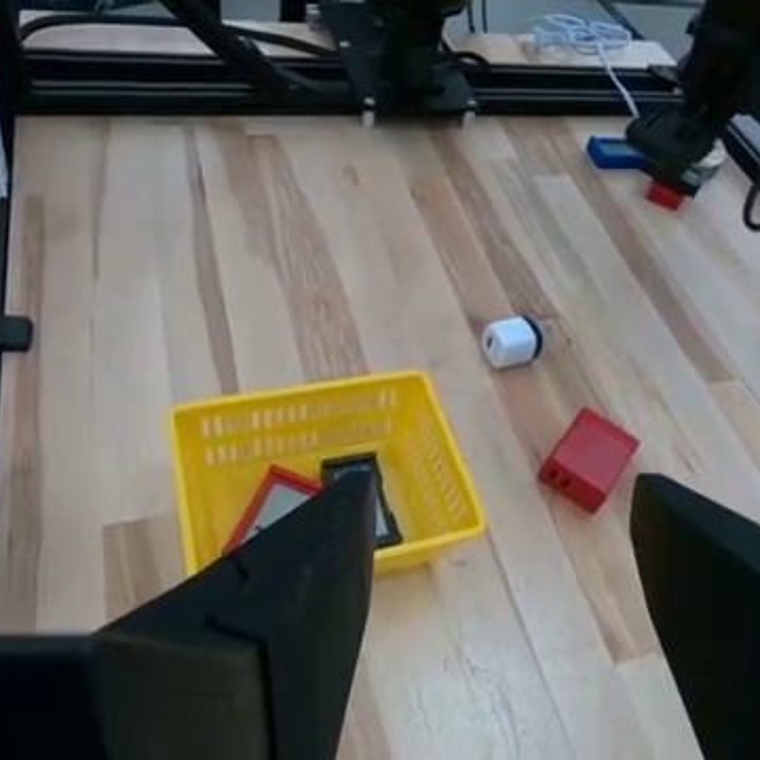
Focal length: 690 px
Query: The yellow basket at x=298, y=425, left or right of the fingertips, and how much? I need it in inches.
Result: left: 3.9
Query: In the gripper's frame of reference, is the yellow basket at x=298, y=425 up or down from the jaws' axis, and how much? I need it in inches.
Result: down: 4.4
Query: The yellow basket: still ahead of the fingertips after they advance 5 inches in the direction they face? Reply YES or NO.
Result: YES
